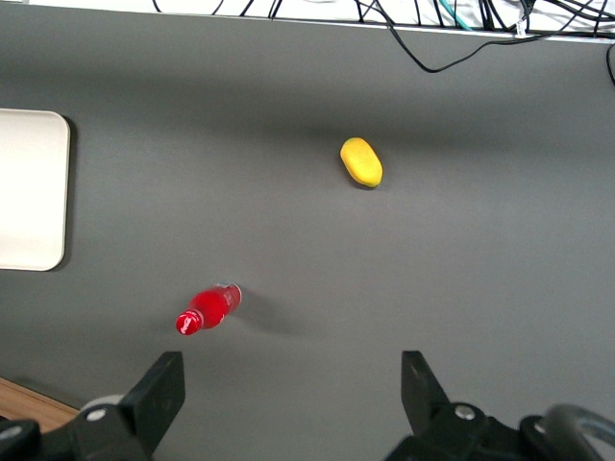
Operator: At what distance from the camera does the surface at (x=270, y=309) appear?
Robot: Approximately 0.646 m
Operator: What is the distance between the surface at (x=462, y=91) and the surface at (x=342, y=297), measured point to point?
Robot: Approximately 0.393 m
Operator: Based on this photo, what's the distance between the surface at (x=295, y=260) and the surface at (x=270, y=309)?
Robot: Approximately 0.094 m
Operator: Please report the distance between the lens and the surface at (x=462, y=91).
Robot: Approximately 0.628 m
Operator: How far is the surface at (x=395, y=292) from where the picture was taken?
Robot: Approximately 0.639 m
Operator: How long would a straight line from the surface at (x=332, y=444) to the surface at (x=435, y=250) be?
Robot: Approximately 0.377 m
